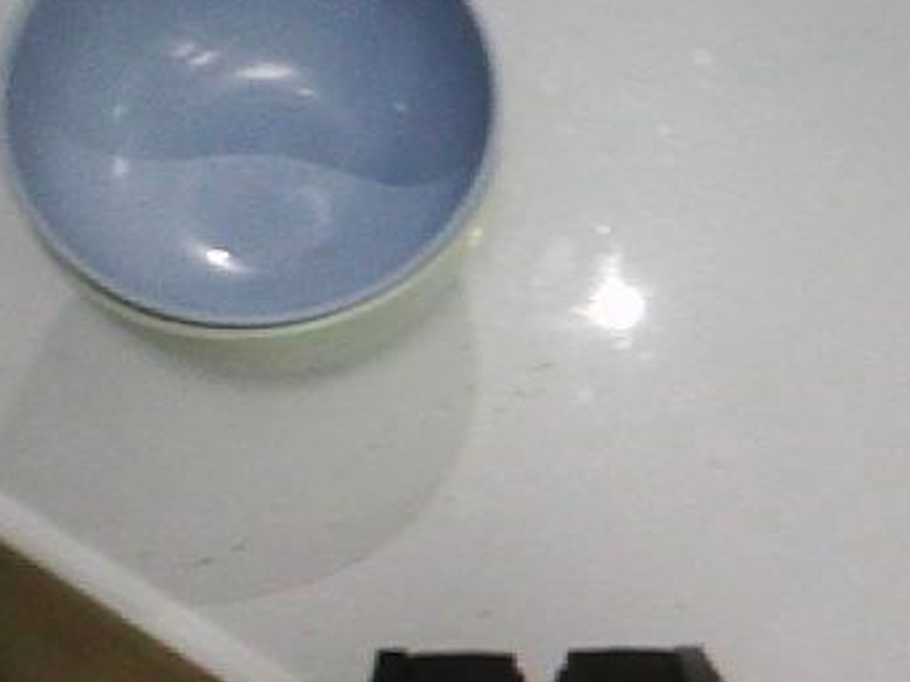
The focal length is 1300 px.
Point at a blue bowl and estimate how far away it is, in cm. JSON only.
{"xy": [250, 83], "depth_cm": 42.1}
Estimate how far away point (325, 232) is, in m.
0.414
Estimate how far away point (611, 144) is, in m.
0.445
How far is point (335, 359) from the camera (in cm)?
38.1
